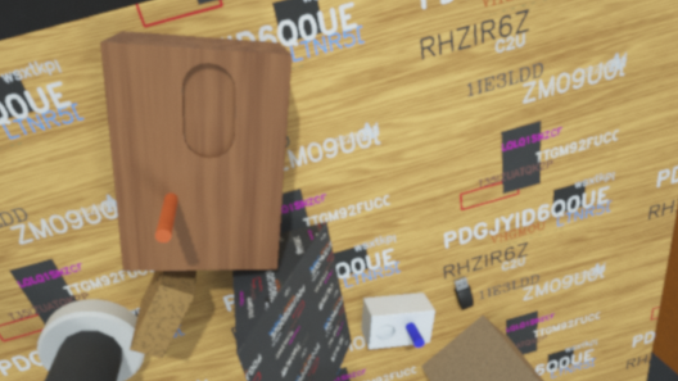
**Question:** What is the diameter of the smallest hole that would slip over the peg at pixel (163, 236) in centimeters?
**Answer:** 1

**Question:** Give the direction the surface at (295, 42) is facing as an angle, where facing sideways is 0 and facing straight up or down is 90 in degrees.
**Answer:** 90

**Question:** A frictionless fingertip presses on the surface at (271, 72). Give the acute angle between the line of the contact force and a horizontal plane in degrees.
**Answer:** 90

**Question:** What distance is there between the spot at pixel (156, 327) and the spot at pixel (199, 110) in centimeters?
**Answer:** 17

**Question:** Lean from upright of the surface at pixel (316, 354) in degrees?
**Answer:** 33

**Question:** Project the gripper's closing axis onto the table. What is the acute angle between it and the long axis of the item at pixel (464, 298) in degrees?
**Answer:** 70

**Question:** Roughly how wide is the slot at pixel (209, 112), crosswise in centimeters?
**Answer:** 3

